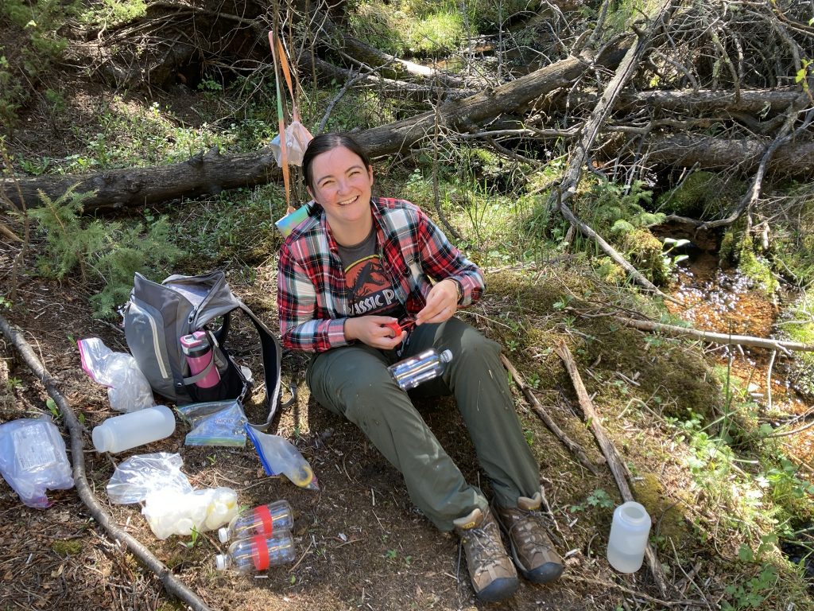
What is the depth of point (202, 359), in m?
2.68
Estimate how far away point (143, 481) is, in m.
2.38
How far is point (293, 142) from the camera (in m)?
3.31
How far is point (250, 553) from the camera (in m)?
2.17
